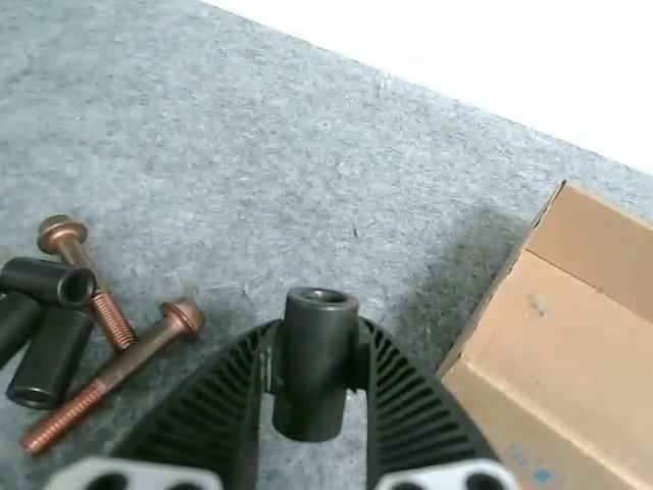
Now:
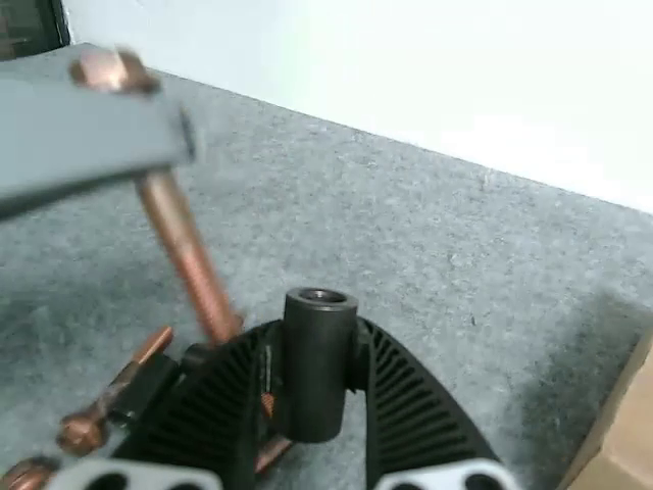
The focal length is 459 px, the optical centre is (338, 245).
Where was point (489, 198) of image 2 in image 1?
[383, 105]
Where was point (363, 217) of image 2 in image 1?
[244, 118]
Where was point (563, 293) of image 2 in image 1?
[447, 205]
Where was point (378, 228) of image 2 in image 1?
[260, 130]
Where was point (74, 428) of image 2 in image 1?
out of view
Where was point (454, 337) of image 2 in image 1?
[334, 248]
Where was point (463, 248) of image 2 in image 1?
[352, 156]
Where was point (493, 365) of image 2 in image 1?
[371, 277]
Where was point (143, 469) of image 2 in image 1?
on the gripper
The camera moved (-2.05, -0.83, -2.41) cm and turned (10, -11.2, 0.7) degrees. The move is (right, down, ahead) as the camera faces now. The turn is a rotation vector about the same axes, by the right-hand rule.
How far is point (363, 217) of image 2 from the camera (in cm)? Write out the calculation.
Match in image 1: (244, 118)
Lens distortion: small
With the camera's turn undone = (244, 118) rotated by (-10, 11.2, -0.7) degrees = (336, 204)
Shift in x = 336 − 363 = -27 px
Pixels from centre = 336 − 338 = -2 px
Depth = (focal length × move right − pixels from centre × move ahead) ÷ shift = (459 × (-2.05) − (-2) × (-2.41)) ÷ (-27) = (-940.95 − 4.82) ÷ (-27) = -945.77 ÷ (-27) = 35.0 cm
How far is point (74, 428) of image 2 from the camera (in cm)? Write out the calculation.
Match in image 1: out of view, so can't triangulate
Estimated depth ≈ 19.4 cm
